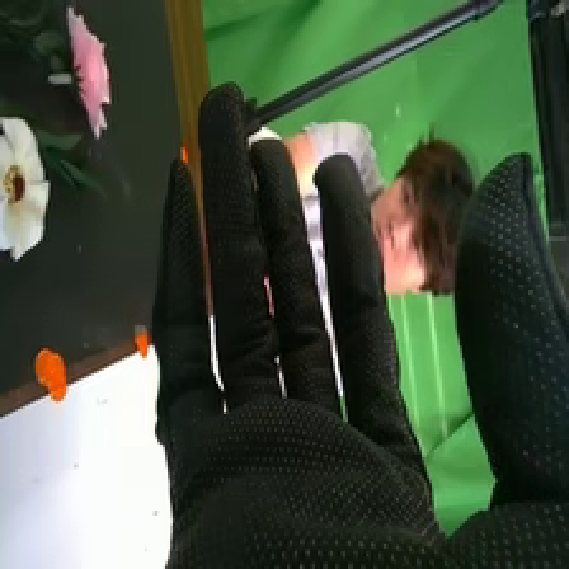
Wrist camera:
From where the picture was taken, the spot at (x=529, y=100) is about 115.5 cm away.
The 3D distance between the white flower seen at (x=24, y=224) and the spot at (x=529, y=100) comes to 155.9 cm.
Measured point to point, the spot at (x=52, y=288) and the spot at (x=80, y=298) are 2.0 cm apart.
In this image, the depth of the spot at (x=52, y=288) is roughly 18.9 cm.
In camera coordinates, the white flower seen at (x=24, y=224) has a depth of 17.3 cm.
